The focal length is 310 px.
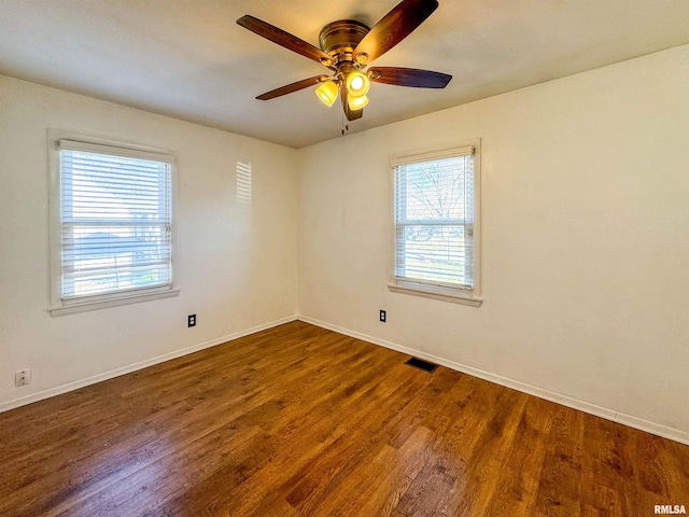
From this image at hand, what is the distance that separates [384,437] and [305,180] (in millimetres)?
3176

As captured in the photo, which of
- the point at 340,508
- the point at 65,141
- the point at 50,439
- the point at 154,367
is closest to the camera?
the point at 340,508

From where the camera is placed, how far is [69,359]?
2480 millimetres

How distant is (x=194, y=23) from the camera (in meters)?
1.61

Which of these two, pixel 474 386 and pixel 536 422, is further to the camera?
pixel 474 386

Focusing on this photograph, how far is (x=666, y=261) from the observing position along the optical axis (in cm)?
191

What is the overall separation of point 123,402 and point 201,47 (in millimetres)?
2527

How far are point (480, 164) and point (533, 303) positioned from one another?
1.21 metres

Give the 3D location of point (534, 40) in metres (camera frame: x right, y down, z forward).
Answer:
(1.10, -1.26, 1.76)

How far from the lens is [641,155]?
1.95 metres

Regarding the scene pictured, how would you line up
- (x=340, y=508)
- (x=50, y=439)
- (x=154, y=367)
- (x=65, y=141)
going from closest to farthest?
(x=340, y=508) → (x=50, y=439) → (x=65, y=141) → (x=154, y=367)

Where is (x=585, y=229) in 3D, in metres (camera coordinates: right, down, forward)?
(1.70, -0.20, 2.16)

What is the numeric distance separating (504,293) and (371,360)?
136 centimetres

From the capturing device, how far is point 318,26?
1.63 metres

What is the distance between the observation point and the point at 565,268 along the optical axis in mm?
2244

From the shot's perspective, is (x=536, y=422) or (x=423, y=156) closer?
(x=536, y=422)

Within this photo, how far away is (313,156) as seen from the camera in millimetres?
3953

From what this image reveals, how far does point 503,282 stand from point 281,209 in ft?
9.08

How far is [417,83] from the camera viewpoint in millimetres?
1765

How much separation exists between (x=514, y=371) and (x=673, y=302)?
1.11 meters

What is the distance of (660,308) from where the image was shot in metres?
1.93

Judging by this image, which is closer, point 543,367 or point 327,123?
point 543,367

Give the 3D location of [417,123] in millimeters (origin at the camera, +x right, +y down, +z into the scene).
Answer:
(706, -1312, 2963)
